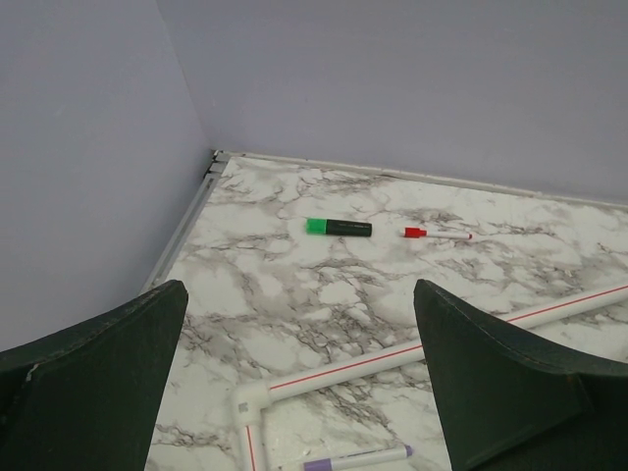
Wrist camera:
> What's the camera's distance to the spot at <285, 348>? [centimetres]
I'd estimate 51.3 cm.
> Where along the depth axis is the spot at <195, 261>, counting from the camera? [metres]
I'd estimate 0.603 m.
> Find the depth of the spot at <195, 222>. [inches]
Its depth is about 25.7 in.
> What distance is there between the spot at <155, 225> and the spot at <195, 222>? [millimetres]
I get 64 mm.
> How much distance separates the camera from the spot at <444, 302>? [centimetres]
Its depth is about 11.6 cm.
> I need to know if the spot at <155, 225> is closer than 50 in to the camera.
Yes.
